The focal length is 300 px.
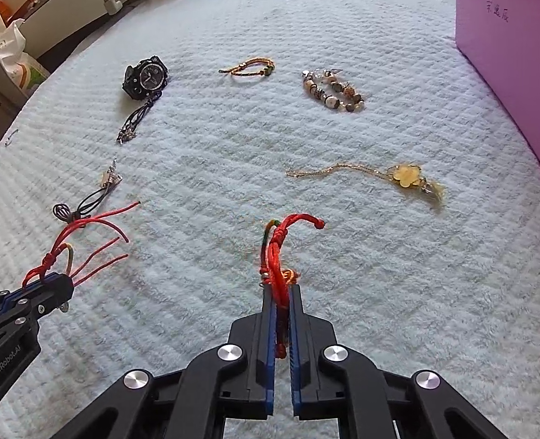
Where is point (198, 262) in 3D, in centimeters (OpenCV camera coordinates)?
(-5.0, 2.9, 19.7)

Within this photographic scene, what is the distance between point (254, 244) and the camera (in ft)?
0.64

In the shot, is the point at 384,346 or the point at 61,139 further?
the point at 61,139

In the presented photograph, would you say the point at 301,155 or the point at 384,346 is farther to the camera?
the point at 301,155

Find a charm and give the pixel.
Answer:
[278, 256]

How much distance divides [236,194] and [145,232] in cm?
8.0

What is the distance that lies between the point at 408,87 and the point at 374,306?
0.23 meters

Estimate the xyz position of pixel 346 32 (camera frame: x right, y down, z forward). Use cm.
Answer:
(10.5, -26.6, 34.8)

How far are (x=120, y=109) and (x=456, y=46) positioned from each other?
19.06 inches

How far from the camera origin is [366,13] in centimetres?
38.1

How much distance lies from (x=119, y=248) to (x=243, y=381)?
0.19m

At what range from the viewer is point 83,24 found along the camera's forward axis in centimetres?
69.9

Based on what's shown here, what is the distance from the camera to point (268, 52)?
34.8 centimetres

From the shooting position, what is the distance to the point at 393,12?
15.10 inches

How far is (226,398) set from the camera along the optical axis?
0.07 m

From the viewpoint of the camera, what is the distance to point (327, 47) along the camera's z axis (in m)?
0.33

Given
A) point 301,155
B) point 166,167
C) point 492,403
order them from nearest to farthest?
point 492,403 < point 301,155 < point 166,167

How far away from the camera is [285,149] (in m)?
0.24
